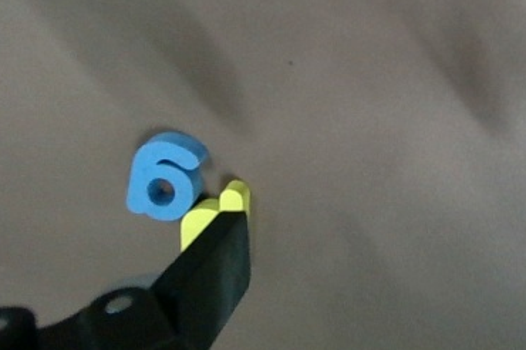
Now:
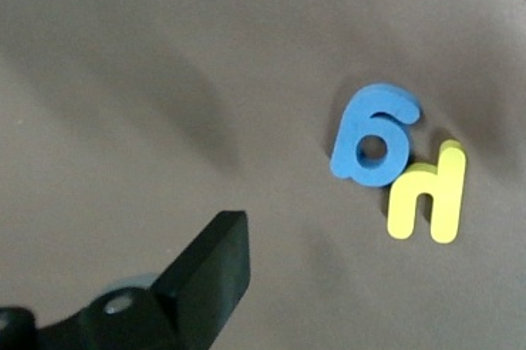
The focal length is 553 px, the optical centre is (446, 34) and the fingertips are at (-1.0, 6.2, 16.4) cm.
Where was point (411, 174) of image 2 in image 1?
[197, 211]
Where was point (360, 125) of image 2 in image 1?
[148, 171]
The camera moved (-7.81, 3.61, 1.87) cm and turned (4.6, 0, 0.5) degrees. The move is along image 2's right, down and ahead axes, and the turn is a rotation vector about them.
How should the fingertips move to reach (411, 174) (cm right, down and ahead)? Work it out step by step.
Match in image 1: (197, 211)
Lens distortion: small
Without the rotation = (197, 211) rotated by (-4.6, 0, -0.5) degrees = (191, 264)
Shift in x = 191 - 411 = -220 px
Pixels from centre = 191 - 446 = -255 px
Depth = (focal length * move right - pixels from centre * move ahead) / shift = (553 * (-7.81) - (-255) * 1.87) / (-220) = (-4318.93 - (-476.85)) / (-220) = -3842.08 / (-220) = 17.5 cm
Right of the camera = (x - centre x) * depth / focal length = (411 - 446) * 17.5 / 553 = -1.1 cm
Down from the camera = (y - centre y) * depth / focal length = (174 - 34) * 17.5 / 553 = 4.4 cm
From the fingertips = (right, down, depth) - fingertips = (-1.1, 4.4, 17.5) - (-1.0, 6.2, 16.4) = (-0.1, -1.8, 1.1) cm
Between the fingers? maybe
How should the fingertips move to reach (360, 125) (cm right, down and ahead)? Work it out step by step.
Match in image 1: (148, 171)
Lens distortion: small
Without the rotation = (148, 171) rotated by (-4.6, 0, -0.5) degrees = (142, 222)
Shift in x = 142 - 360 = -218 px
Pixels from centre = 142 - 446 = -304 px
Depth = (focal length * move right - pixels from centre * move ahead) / shift = (553 * (-7.81) - (-304) * 1.87) / (-218) = (-4318.93 - (-568.48)) / (-218) = -3750.45 / (-218) = 17.2 cm
Right of the camera = (x - centre x) * depth / focal length = (360 - 446) * 17.2 / 553 = -2.7 cm
Down from the camera = (y - centre y) * depth / focal length = (125 - 34) * 17.2 / 553 = 2.8 cm
From the fingertips = (right, down, depth) - fingertips = (-2.7, 2.8, 17.2) - (-1.0, 6.2, 16.4) = (-1.7, -3.4, 0.8) cm
Between the fingers? no
